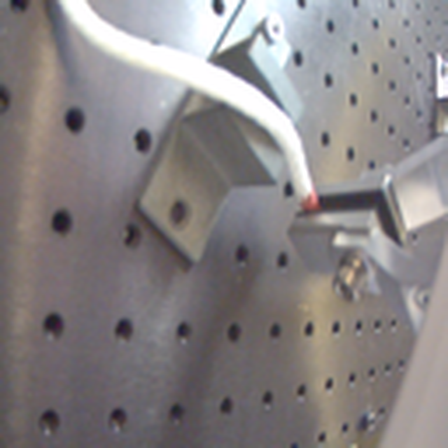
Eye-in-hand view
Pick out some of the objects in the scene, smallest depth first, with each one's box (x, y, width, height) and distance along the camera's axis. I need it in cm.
- white cable: [60, 0, 258, 210], 9.9 cm
- gray metal bracket: [140, 4, 161, 258], 13.4 cm
- silver screw: [262, 14, 22, 28], 15.3 cm
- silver screw: [360, 410, 18, 20], 22.8 cm

